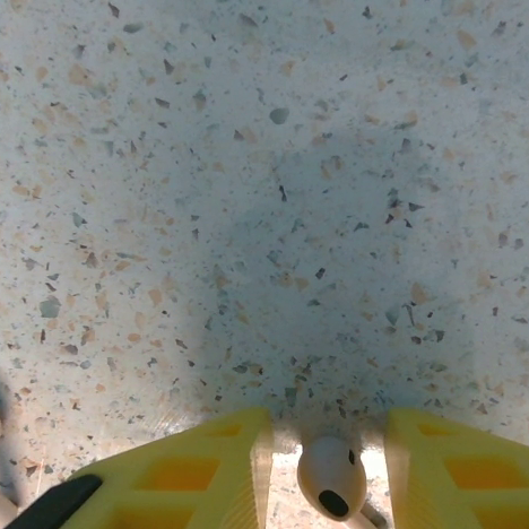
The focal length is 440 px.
Input: Teleop here, how wide is the pale earbud seen at (331,471) so I can set the jaws in millimetres? Reply in plain English.
Output: 16 millimeters or so.
Input: please estimate depth for the pale earbud seen at (331,471)
Measure in millimetres. Reply in plain English.
Output: Somewhere near 84 millimeters.
